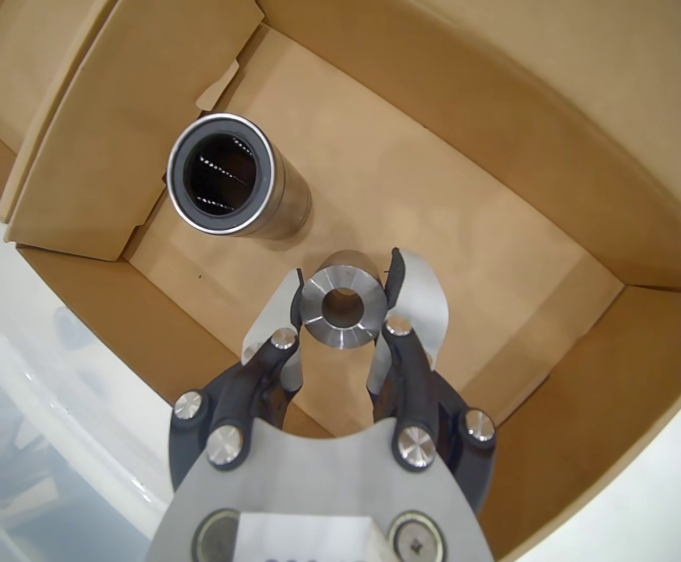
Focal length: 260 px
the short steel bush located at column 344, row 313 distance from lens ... 5 in.
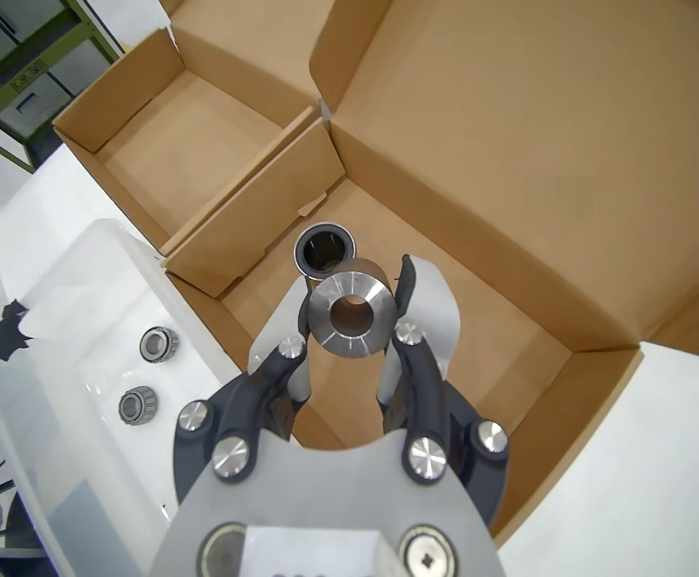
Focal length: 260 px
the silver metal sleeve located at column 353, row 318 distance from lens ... 5 in.
